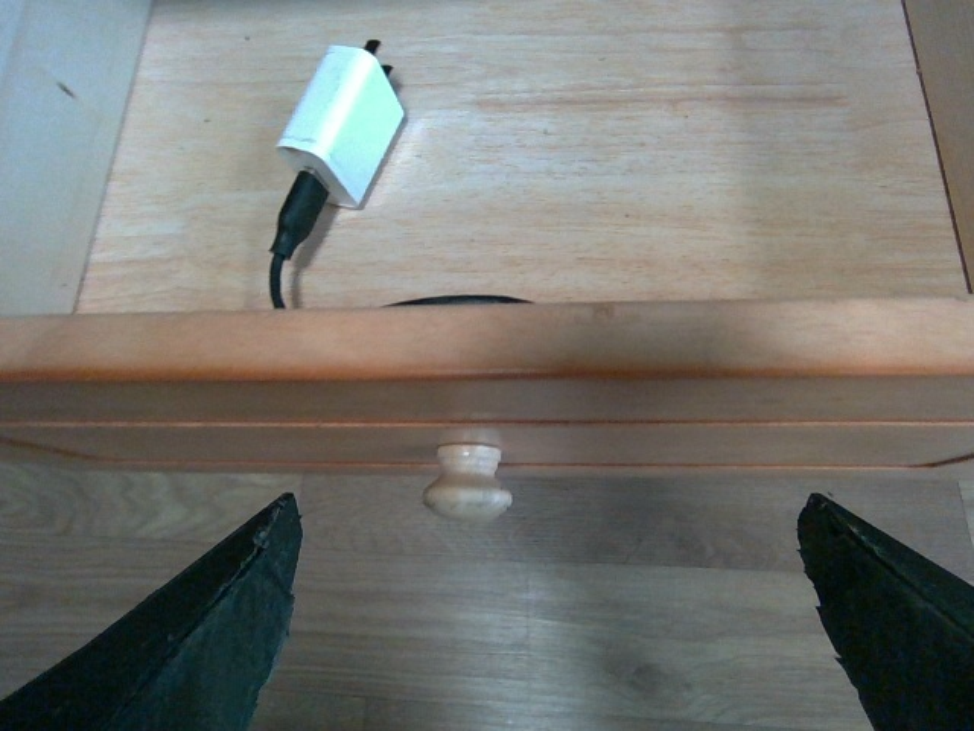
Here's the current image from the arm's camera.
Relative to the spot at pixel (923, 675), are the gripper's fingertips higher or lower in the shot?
In the shot, the gripper's fingertips appear higher than the spot at pixel (923, 675).

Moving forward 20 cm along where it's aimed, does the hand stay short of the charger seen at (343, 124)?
No

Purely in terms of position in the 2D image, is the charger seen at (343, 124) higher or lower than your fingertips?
In the 2D image, the charger seen at (343, 124) appears higher than the fingertips.

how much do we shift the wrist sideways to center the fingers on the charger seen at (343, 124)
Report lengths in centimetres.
6 cm to the left, approximately.

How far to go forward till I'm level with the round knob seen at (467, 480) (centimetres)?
Something like 5 cm.

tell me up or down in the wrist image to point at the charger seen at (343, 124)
Move the hand up.

